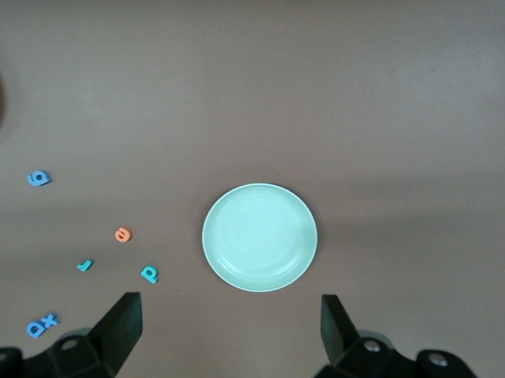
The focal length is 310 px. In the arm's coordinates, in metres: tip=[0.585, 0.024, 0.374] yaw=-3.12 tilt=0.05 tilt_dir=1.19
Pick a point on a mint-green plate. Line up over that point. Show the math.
Mint-green plate: pixel (260, 231)
Spot straight below the gripper: (250, 190)
Offset right in the image ≈ 0.017 m
Offset up in the image ≈ -0.078 m
Image right, in the arm's axes = (cos(yaw), sin(yaw)) = (cos(-3.12), sin(-3.12)) = (-1.000, -0.022)
Image up, in the arm's axes = (-sin(yaw), cos(yaw)) = (0.022, -1.000)
Move = offset right · image right + offset up · image up = 0.017 · (-1.000, -0.022) + (-0.078) · (0.022, -1.000) = (-0.019, 0.078) m
Goal = tip + move = (0.585, 0.024) + (-0.019, 0.078) = (0.566, 0.102) m
Length of the move = √((-0.019)² + 0.078²) = 0.080 m
Lined up before the move (within 0.02 m)? 0.080 ≥ 0.02, so no
